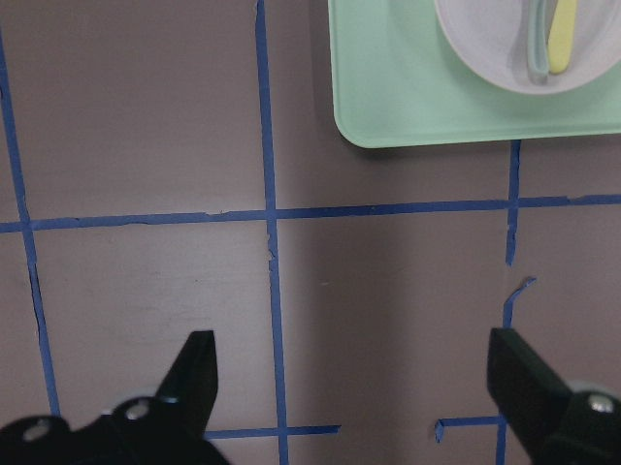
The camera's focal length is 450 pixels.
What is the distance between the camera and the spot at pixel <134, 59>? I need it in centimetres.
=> Approx. 41.4 centimetres
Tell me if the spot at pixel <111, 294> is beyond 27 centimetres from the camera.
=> Yes
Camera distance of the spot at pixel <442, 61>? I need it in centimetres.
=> Approx. 41.9 centimetres
